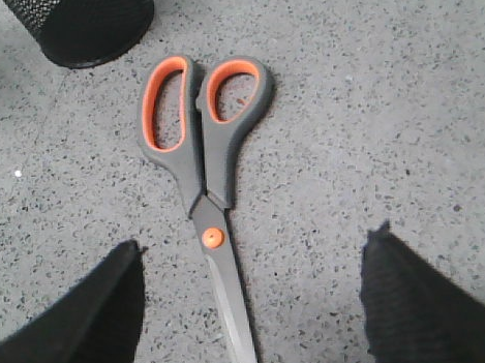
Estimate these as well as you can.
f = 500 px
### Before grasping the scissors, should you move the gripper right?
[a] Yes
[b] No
[b] No

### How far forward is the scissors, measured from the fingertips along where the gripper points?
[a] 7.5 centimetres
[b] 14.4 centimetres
[b] 14.4 centimetres

